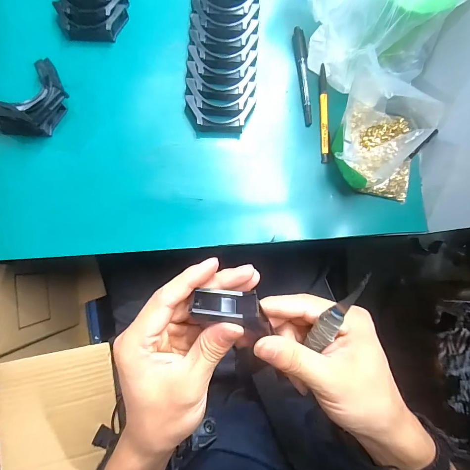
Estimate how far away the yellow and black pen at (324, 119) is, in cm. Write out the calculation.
Edges: (322, 63), (325, 163)
Actual size across the line of sight ~ 13.8 cm
Size in the image = sqrt((325 - 322)**2 + (163 - 63)**2) = 100 px
Focal length ~ 310 px
Distance = focal length * actual size / size in the image = 310 * 13.8 / 100 = 42.8 cm
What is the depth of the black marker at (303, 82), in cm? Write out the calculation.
Edges: (296, 27), (311, 124)
Actual size across the line of sight ~ 13.7 cm
Size in the image = sqrt((311 - 296)**2 + (124 - 27)**2) = 98 px
Distance = focal length * actual size / size in the image = 310 * 13.7 / 98 = 43.3 cm
